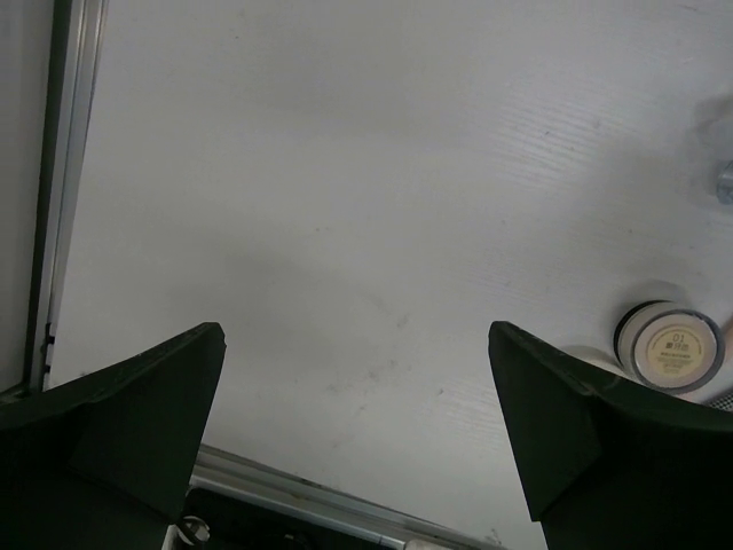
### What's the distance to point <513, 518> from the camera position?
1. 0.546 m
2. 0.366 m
2

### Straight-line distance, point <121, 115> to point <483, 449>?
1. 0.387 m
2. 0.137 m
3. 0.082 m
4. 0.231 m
1

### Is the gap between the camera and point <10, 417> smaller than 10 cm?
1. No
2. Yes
2

